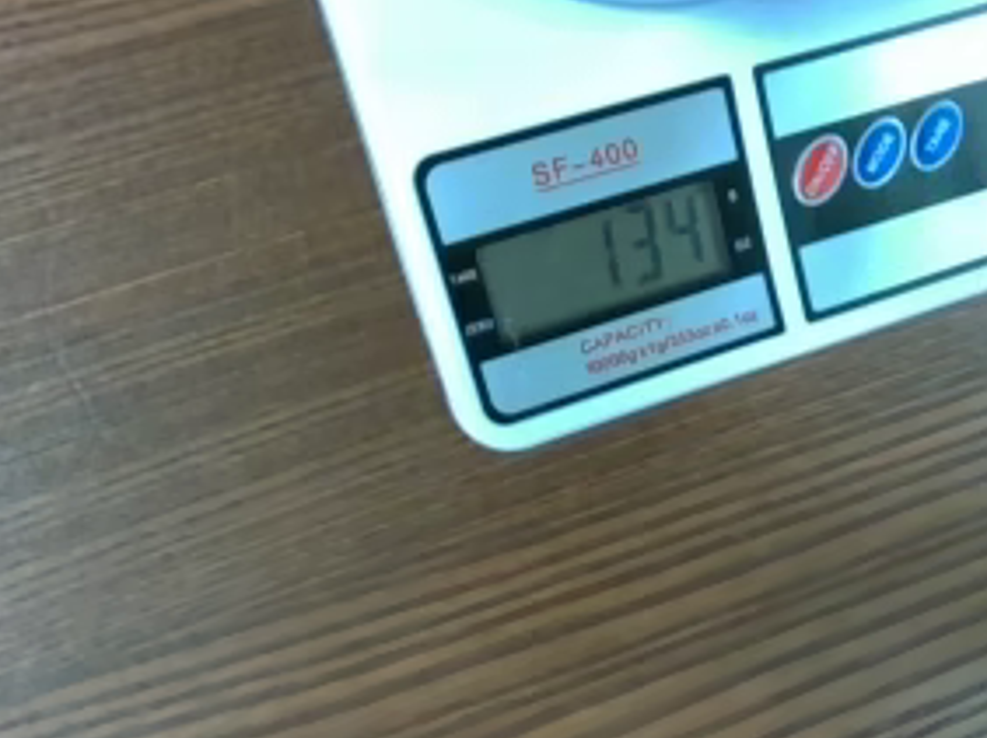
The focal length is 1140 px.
(1) width of the grey display seen at column 624, row 253 less than 1 cm? True or false?
Solution: False.
(2) If we moved the scale seen at column 726, row 162 instead of the camera, which way sideways would it need to go to be horizontally centred in the photo?
Solution: left
(3) Given the location of the scale seen at column 726, row 162, what camera-frame translation (left/right, up/down, forward/back) would bring the grey display seen at column 624, row 253 to it? (in cm) Count left and up and forward as positive.
Solution: (-2.1, 1.9, 0.2)
